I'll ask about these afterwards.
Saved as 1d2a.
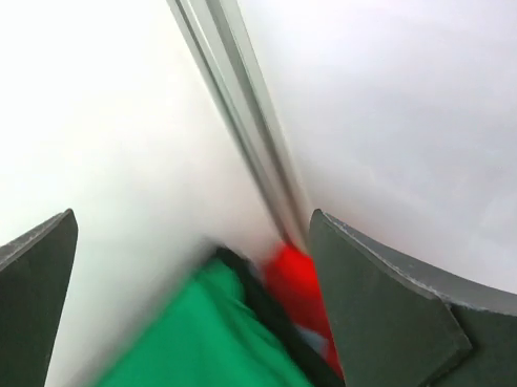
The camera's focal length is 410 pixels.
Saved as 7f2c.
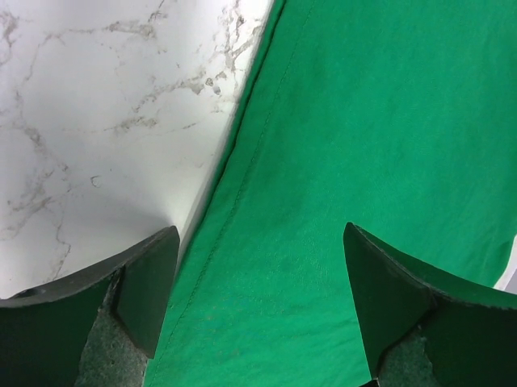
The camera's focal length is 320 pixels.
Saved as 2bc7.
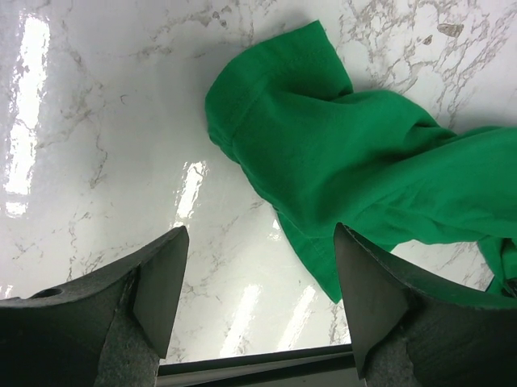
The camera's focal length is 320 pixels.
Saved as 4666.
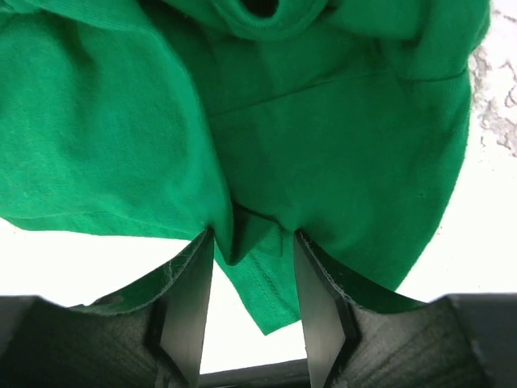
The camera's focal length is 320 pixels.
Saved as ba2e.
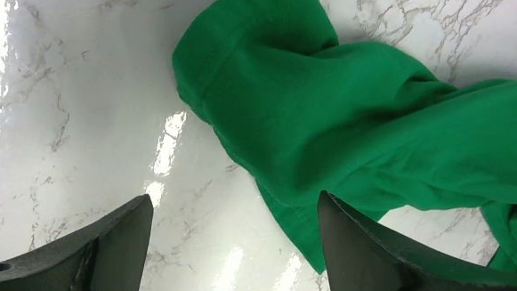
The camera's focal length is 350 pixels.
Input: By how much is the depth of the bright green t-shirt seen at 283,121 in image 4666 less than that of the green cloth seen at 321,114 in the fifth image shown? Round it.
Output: 6 cm
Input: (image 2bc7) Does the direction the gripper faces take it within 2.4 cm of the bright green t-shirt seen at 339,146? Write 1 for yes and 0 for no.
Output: 0
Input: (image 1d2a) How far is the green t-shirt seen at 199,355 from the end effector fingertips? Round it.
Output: 23 cm
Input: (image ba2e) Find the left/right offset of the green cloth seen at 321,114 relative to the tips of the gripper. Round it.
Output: 5 cm to the right
